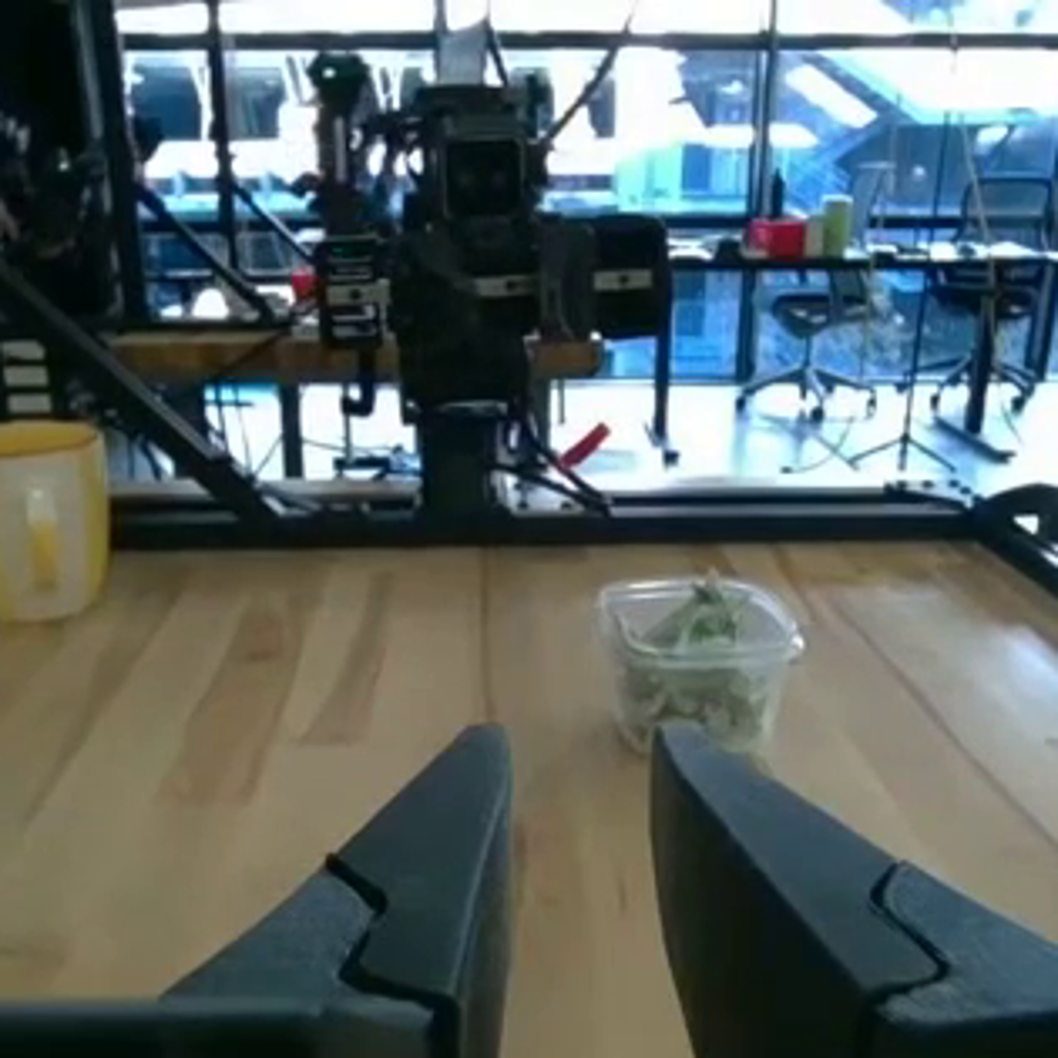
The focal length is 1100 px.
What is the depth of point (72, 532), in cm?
61.0
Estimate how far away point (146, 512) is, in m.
0.78
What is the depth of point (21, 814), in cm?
44.3
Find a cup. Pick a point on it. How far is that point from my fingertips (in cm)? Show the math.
Where the fingertips would meet: pixel (608, 785), depth ≈ 10.9 cm
Cup: pixel (18, 468), depth ≈ 58.3 cm
Forward = object depth - fingertip depth = 58.3 - 10.9 = 47.4 cm
Right of the fingertips ≈ -26.8 cm
Down from the fingertips ≈ -8.8 cm
Straight-line distance = √(forward² + right² + down²) = √(47.4² + (-26.8)² + (-8.8)²) = 55.2 cm
